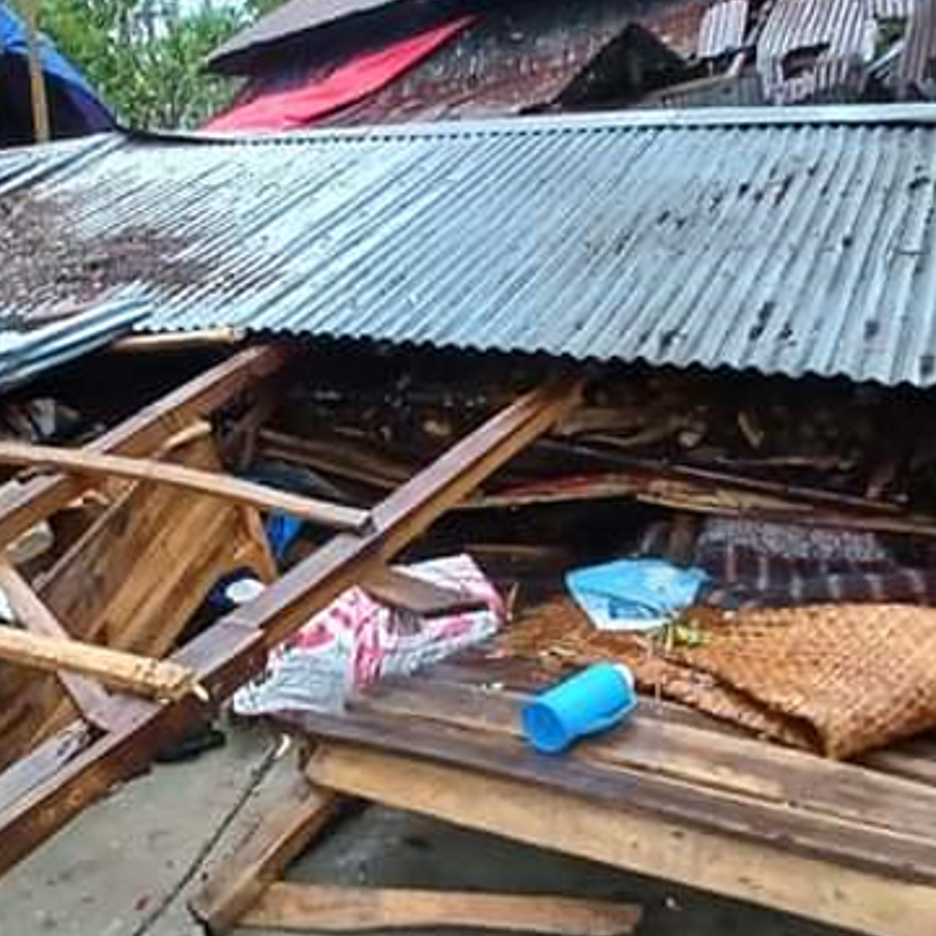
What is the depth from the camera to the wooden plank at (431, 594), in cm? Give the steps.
Edge pixels: (373, 570), (482, 609)
Physical size parallel to the image plane ≈ 32.2 cm
Size in pixels = √((482 - 373)² + (609 - 570)²) = 116 px
Focal length ≈ 1210 px
Distance from the camera = focal length · physical size / size in pixels = 1210 · 32.2 / 116 = 335.9 cm
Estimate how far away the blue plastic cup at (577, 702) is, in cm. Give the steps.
Edge pixels: (522, 736), (635, 679)
Physical size parallel to the image plane ≈ 31.3 cm
Size in pixels = √((635 - 522)² + (736 - 679)²) = 127 px
Distance from the camera = focal length · physical size / size in pixels = 1210 · 31.3 / 127 = 298.2 cm
